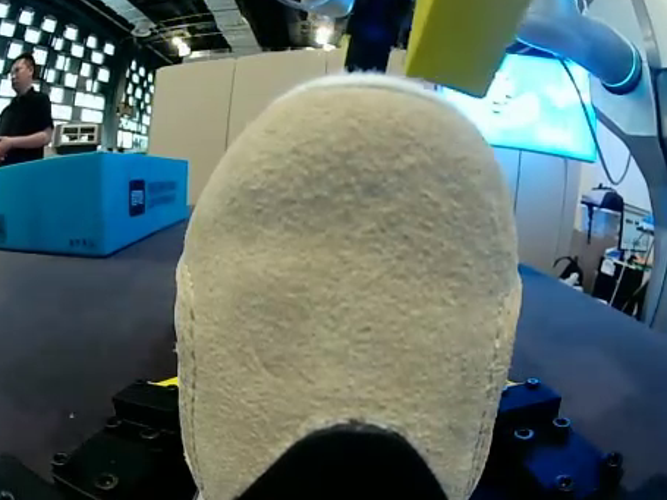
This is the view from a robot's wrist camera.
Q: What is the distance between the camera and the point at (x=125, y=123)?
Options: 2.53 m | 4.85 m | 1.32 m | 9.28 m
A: 4.85 m
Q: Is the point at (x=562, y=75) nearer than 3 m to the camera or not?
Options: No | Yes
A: Yes
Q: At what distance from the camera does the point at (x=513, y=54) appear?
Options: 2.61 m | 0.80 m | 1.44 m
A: 1.44 m
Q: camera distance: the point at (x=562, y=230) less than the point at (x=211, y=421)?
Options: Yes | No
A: No
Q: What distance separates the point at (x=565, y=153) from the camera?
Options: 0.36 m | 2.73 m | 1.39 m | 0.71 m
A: 1.39 m
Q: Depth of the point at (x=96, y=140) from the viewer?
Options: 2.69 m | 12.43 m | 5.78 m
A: 2.69 m
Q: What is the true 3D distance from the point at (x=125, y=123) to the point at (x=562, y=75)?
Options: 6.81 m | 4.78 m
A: 6.81 m
